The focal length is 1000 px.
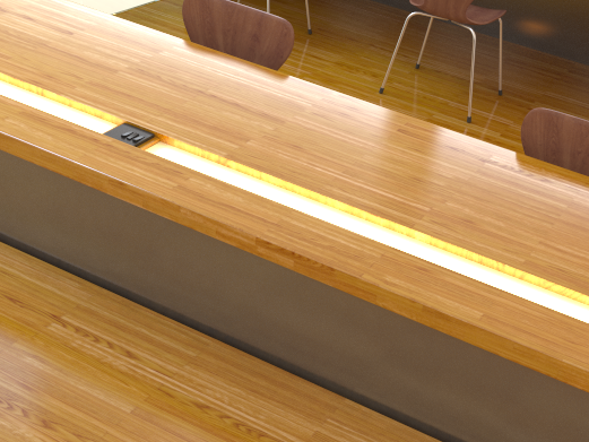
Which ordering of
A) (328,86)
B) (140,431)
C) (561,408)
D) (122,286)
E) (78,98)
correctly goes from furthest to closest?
(328,86), (78,98), (122,286), (140,431), (561,408)

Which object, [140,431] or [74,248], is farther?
[74,248]

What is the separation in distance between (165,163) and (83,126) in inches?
11.5

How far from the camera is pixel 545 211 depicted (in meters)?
2.30

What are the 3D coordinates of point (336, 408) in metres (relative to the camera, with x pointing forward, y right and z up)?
(2.13, 0.09, -0.40)

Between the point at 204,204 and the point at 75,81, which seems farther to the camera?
the point at 75,81

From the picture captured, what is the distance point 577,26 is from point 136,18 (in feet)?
6.78

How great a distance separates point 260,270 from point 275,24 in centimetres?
105

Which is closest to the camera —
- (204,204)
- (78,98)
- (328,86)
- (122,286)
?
(204,204)

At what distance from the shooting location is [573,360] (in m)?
1.83

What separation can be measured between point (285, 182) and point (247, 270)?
25cm

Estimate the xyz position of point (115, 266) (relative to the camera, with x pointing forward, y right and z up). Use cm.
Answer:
(240, -42, -11)

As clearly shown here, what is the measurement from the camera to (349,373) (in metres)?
2.14

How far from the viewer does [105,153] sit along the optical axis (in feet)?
7.70

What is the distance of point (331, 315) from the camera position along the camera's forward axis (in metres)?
2.10

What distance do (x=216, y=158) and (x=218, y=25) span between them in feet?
2.62

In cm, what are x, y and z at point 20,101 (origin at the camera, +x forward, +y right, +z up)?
(258, -68, 30)

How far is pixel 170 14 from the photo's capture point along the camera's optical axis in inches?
189

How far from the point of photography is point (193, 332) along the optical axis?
2308 millimetres

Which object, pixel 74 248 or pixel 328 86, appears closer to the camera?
pixel 74 248

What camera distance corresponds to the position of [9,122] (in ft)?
7.97

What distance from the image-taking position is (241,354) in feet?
7.40

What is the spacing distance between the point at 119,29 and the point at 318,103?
0.69m
